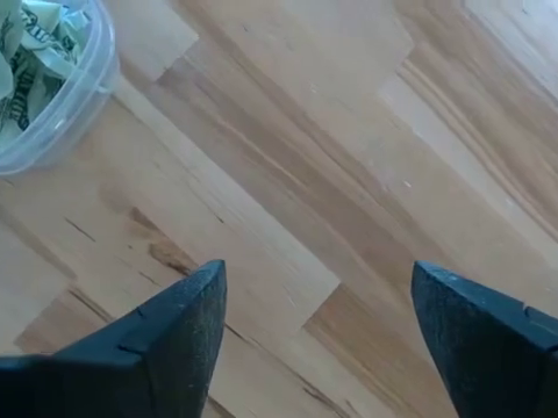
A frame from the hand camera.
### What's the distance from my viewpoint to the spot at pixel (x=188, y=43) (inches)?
7.9

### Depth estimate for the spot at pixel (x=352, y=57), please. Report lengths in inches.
8.2

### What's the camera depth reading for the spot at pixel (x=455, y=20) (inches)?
8.4

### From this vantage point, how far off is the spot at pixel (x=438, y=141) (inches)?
8.2

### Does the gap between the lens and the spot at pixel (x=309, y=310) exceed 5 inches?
Yes.

